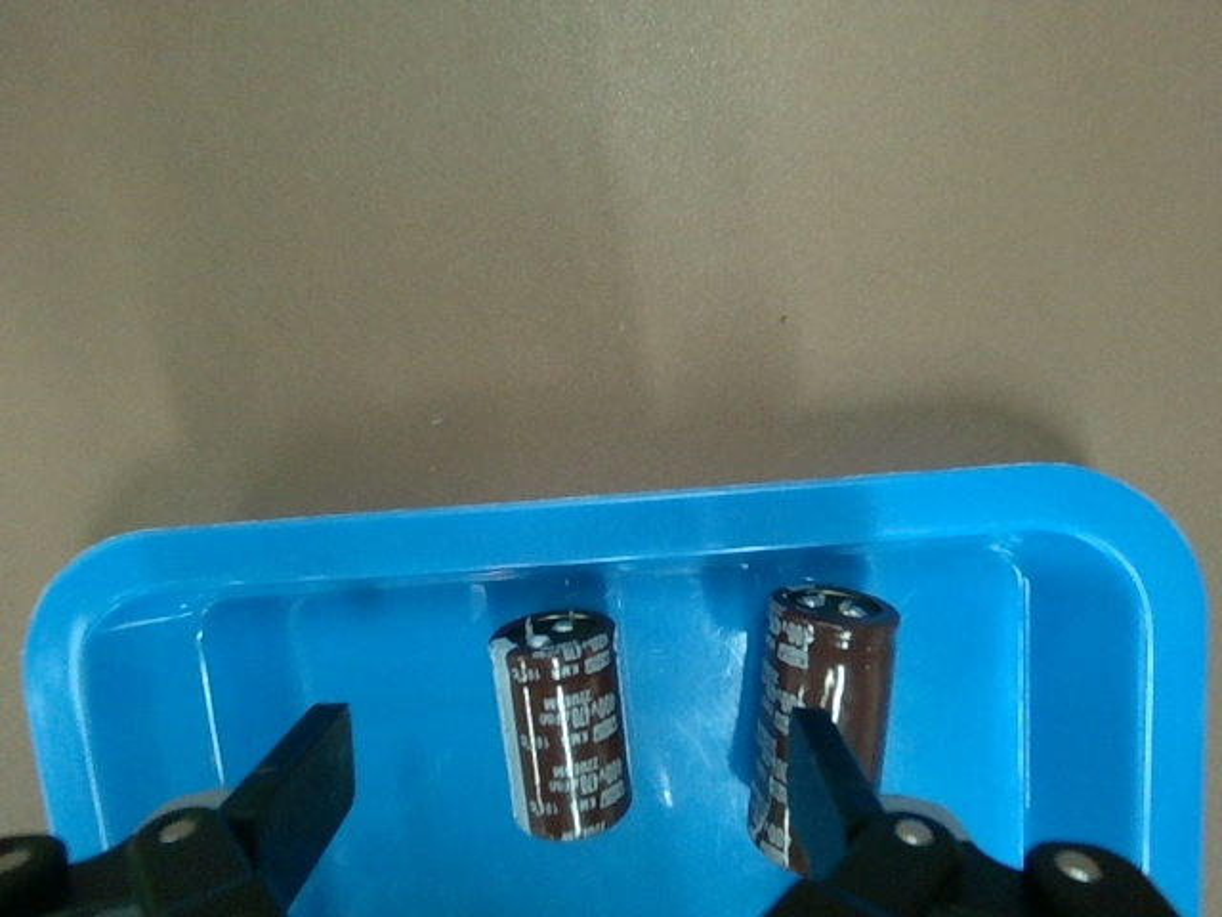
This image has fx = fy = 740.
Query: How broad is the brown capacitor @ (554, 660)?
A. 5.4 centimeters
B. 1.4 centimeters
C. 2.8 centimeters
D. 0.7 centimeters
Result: C. 2.8 centimeters
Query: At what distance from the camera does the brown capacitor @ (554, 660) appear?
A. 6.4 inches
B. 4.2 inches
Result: A. 6.4 inches
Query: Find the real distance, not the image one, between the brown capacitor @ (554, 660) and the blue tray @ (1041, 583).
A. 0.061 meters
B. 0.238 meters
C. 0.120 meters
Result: C. 0.120 meters
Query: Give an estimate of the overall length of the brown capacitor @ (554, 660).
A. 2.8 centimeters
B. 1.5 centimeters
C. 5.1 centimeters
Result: C. 5.1 centimeters
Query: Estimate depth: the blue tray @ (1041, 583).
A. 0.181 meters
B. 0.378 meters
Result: A. 0.181 meters
